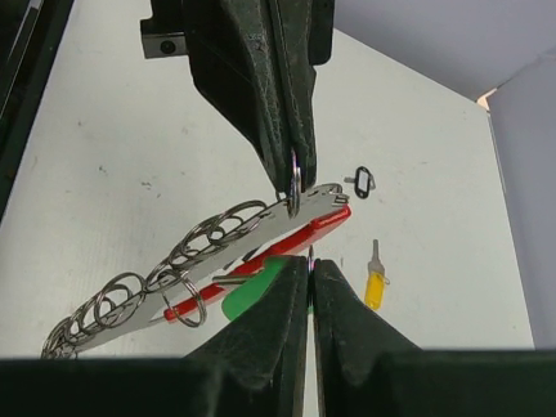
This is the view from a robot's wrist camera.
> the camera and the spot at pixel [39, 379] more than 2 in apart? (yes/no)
no
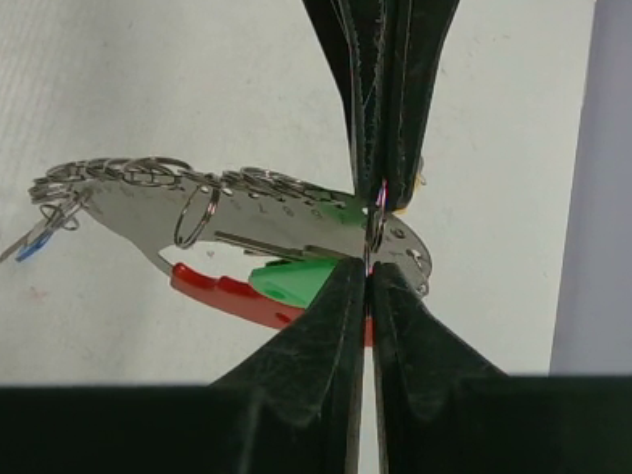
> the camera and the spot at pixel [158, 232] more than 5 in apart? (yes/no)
yes
